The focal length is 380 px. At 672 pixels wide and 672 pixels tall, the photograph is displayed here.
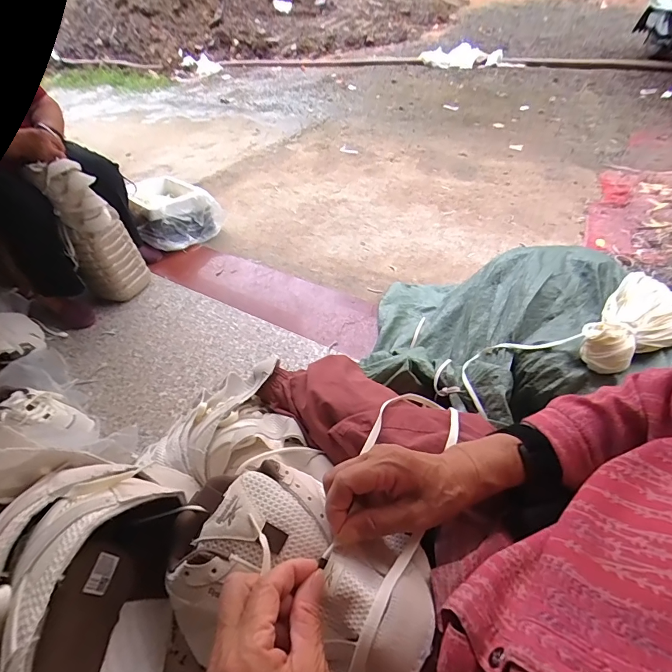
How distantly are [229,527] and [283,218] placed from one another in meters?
1.660

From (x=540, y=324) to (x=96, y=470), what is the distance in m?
0.786

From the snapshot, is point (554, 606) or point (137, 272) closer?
point (554, 606)

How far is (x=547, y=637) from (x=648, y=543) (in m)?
0.075

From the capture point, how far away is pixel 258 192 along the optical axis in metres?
2.005

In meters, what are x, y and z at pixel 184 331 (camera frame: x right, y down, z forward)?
(-0.481, -0.016, 1.208)

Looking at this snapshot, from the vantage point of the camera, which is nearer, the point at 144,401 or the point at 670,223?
the point at 144,401

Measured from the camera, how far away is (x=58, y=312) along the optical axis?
1270mm

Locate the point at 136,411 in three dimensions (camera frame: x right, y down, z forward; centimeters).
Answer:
(-53.3, 20.1, 101.7)

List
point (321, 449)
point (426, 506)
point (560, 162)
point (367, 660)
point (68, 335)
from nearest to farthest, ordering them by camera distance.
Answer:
point (367, 660), point (426, 506), point (321, 449), point (68, 335), point (560, 162)

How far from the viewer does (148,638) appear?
0.304 m

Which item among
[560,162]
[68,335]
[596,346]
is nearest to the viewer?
[596,346]

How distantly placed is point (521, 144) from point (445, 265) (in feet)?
5.234

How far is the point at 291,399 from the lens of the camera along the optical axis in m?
0.486

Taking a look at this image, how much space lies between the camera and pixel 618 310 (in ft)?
2.451

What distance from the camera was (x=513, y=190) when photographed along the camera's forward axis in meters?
1.949

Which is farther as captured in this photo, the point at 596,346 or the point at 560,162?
the point at 560,162

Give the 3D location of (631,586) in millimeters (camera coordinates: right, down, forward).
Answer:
(149, 126, 192)

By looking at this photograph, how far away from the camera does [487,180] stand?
210.2 centimetres

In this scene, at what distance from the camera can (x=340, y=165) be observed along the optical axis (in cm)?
223.1

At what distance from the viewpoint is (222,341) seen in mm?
1156

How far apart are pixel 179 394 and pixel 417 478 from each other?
0.890m

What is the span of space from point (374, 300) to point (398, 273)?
0.698 ft
